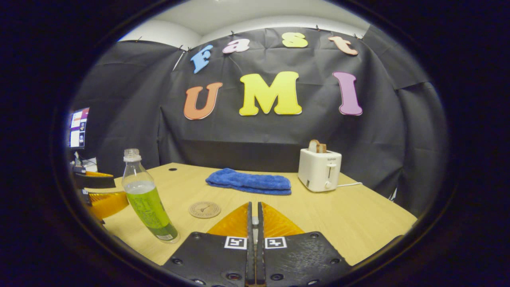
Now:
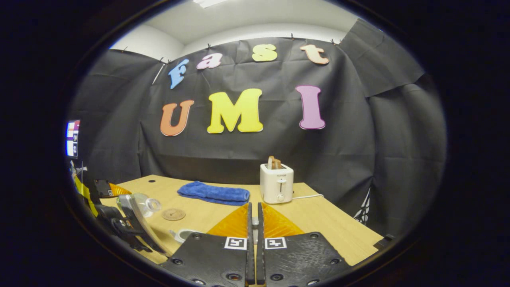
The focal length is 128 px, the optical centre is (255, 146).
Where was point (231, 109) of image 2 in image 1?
[266, 90]
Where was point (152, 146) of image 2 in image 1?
[173, 132]
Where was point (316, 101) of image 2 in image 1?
[353, 88]
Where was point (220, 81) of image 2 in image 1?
[252, 63]
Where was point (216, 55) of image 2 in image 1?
[242, 40]
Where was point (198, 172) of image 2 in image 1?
[227, 159]
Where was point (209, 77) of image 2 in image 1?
[238, 60]
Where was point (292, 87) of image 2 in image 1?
[327, 73]
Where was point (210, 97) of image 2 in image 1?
[242, 78]
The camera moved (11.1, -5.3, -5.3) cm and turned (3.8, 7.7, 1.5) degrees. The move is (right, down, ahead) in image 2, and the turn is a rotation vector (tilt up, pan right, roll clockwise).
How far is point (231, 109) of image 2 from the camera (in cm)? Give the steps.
Same point in image 1: (266, 90)
Lens distortion: too large to triangulate
Depth by eye: about 73.9 cm
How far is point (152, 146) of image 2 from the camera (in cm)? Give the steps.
Same point in image 1: (173, 132)
Lens distortion: too large to triangulate
Depth by eye: about 77.5 cm
